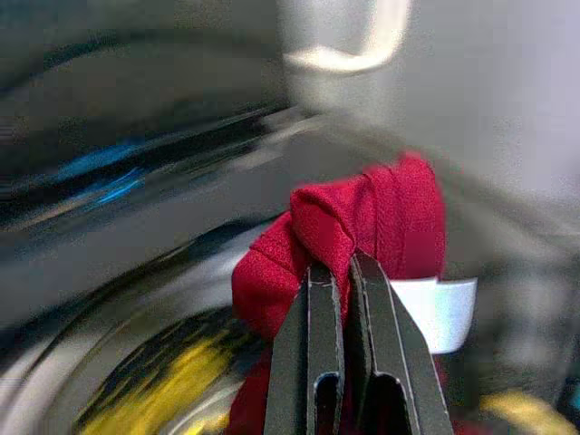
Looking at this photo, is the spot at pixel 319,199 or the spot at pixel 361,406 farther from where the picture was taken?
spot at pixel 319,199
Not the pixel distance, the real one: how far is the spot at pixel 378,365 from the spot at pixel 319,199? Use inches. Round it.
2
Checking: how far is the spot at pixel 358,252 from the spot at pixel 392,230? Use inches. Round it.
1
